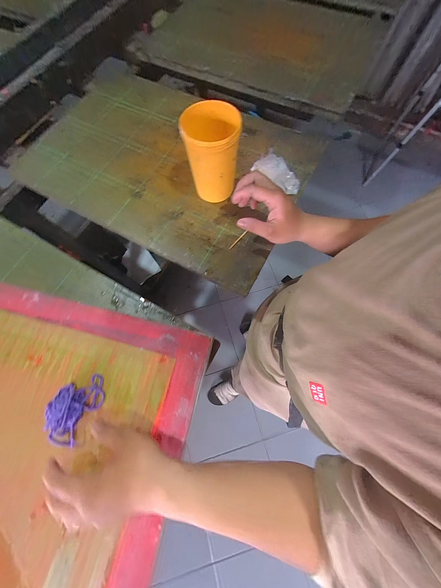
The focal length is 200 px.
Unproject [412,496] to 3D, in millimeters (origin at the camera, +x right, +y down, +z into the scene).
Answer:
(116, 123, 118)

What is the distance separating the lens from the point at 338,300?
214mm

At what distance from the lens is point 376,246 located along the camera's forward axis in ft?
0.661

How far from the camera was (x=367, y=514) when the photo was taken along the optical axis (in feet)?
0.463

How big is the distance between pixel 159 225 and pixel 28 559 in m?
0.482

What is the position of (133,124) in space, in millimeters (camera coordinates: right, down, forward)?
(-209, -409, 470)

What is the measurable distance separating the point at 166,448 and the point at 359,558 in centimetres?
20.5

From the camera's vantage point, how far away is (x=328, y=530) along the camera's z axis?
0.578 feet

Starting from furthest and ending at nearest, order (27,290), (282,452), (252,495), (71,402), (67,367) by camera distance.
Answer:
(282,452), (27,290), (67,367), (71,402), (252,495)

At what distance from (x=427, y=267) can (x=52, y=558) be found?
0.490 meters

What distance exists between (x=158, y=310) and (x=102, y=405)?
15.0 centimetres

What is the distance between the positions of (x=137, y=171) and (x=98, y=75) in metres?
0.390

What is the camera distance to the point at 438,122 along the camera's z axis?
147.9 centimetres

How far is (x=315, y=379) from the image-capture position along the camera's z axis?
8.10 inches

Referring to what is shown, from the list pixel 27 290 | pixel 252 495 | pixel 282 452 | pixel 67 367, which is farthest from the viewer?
pixel 282 452

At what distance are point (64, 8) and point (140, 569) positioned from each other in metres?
1.224

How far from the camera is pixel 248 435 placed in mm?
1088

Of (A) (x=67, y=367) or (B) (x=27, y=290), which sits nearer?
(A) (x=67, y=367)

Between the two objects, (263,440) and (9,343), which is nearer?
(9,343)

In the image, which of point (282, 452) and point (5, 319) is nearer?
point (5, 319)

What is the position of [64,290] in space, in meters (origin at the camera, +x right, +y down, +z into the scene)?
(-0.282, -0.007, 0.353)

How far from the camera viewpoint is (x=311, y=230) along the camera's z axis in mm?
300

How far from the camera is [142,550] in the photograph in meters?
0.226
